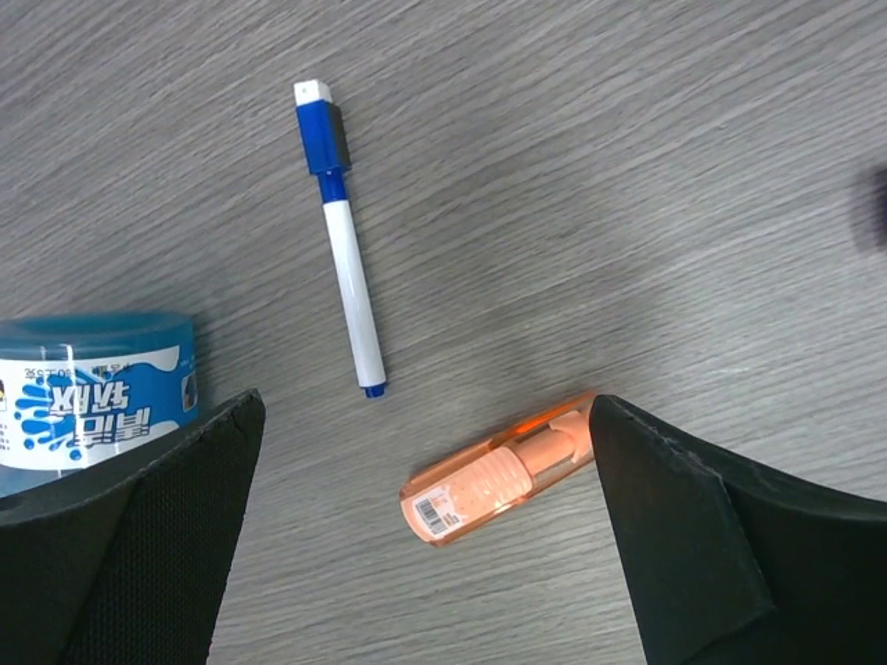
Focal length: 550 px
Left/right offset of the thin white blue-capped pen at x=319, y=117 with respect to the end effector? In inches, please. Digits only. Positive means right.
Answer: -1.5
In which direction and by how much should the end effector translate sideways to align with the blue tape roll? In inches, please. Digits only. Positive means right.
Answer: -4.1
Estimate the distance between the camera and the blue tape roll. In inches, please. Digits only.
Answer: 6.5
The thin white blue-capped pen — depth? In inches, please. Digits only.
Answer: 7.1
